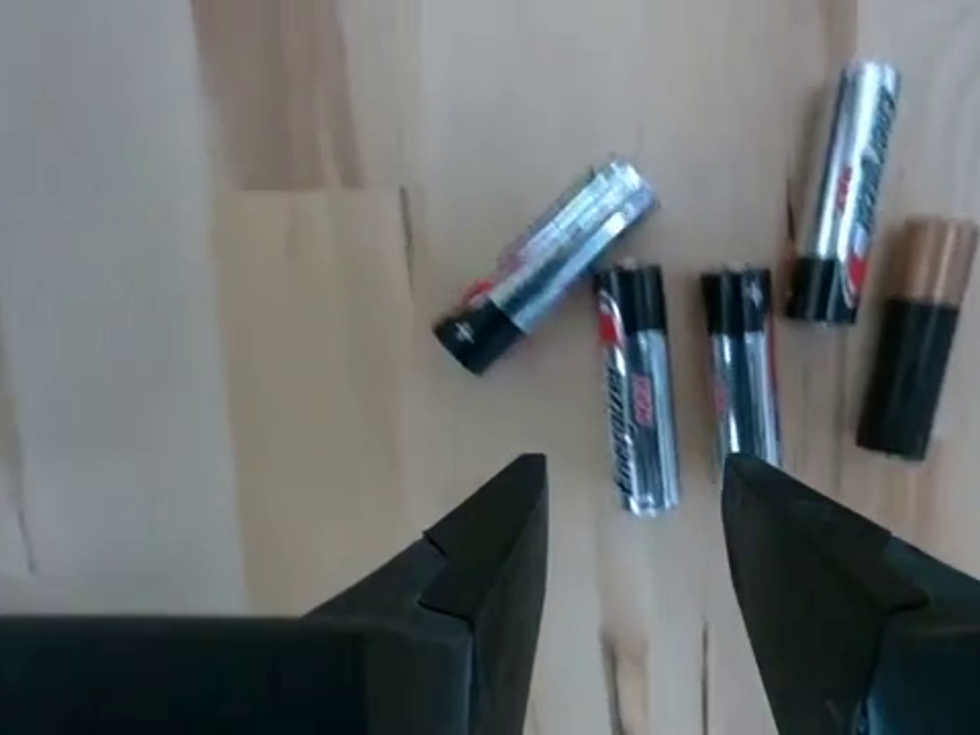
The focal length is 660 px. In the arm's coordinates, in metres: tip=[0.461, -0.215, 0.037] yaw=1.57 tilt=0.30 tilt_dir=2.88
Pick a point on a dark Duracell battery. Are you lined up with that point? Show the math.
Dark Duracell battery: at (934, 258)
Spot straight below the gripper: (606, 456)
Error right in the picture ≈ 0.066 m
Error up in the picture ≈ 0.040 m
Picture right, in the arm's axes = (cos(yaw), sin(yaw)) = (cos(1.57), sin(1.57)) = (0.001, 1.000)
Picture up, in the arm's axes = (-sin(yaw), cos(yaw)) = (-1.000, 0.001)
Move = error right * picture right + error up * picture up = 0.066 * (0.001, 1.000) + 0.040 * (-1.000, 0.001) = (-0.040, 0.066) m
New position = tip + move = (0.461, -0.215) + (-0.040, 0.066) = (0.421, -0.149) m
Distance to move = sqrt((-0.040)^2 + 0.066^2) = 0.077 m
Lined up (within 0.02 m)? 0.077 >= 0.02, so no
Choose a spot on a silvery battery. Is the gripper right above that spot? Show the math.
Silvery battery: at (548, 258)
Spot straight below the gripper: (606, 456)
Error right in the picture ≈ -0.012 m
Error up in the picture ≈ 0.039 m
Picture right, in the arm's axes = (cos(yaw), sin(yaw)) = (cos(1.57), sin(1.57)) = (0.001, 1.000)
Picture up, in the arm's axes = (-sin(yaw), cos(yaw)) = (-1.000, 0.001)
Move = error right * picture right + error up * picture up = -0.012 * (0.001, 1.000) + 0.039 * (-1.000, 0.001) = (-0.039, -0.012) m
New position = tip + move = (0.461, -0.215) + (-0.039, -0.012) = (0.422, -0.227) m
Distance to move = sqrt((-0.039)^2 + (-0.012)^2) = 0.041 m
Lined up (within 0.02 m)? 0.041 >= 0.02, so no
